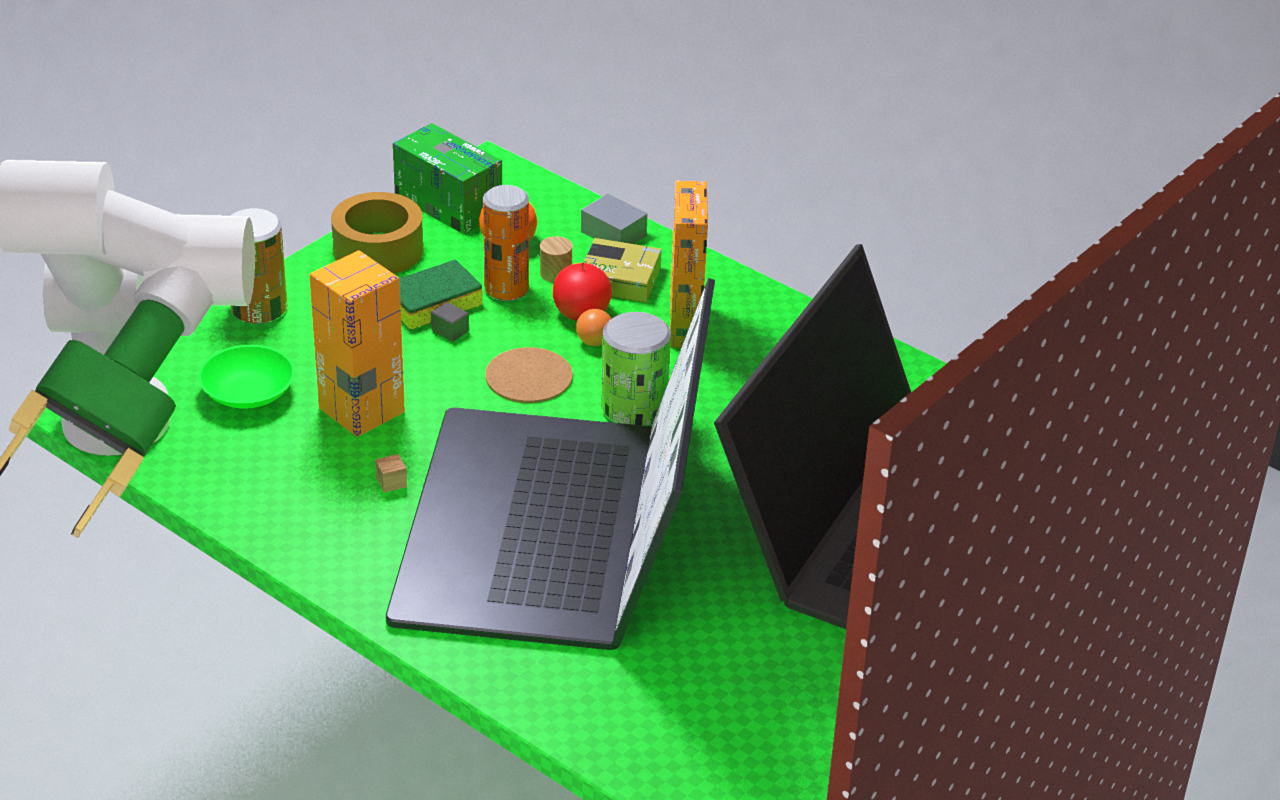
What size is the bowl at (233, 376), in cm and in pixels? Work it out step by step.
True span ≈ 10.4 cm
Edges: (198, 376), (293, 376)
Apparent span = 293 - 198 = 95 px
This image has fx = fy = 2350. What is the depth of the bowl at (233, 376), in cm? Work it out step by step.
Depth = focal length · true span / apparent span = 2350 · 10.4 / 95 = 257.3 cm
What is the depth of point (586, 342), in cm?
269.1
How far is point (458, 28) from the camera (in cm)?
467.5
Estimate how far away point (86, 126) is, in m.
4.348
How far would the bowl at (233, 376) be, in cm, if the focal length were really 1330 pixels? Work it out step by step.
Depth = focal length · true span / apparent span = 1330 · 10.4 / 95 = 145.6 cm
